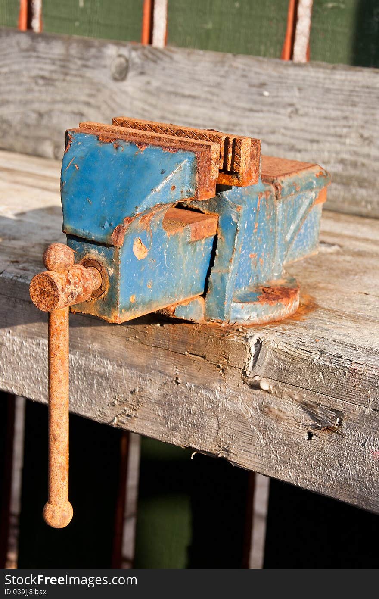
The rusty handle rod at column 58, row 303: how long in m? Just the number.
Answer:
0.170
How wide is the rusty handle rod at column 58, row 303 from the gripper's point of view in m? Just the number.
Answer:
0.012
